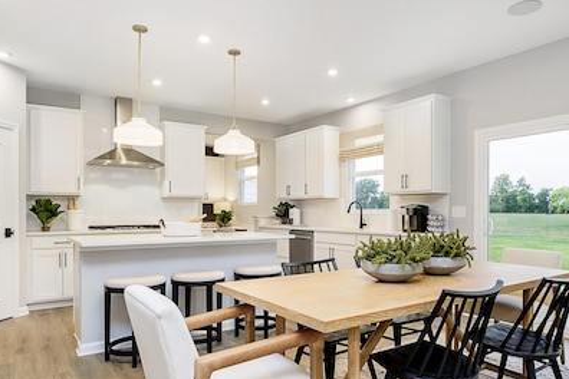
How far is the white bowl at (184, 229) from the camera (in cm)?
363.5
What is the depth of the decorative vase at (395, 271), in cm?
227.0
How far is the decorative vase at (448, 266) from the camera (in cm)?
250.4
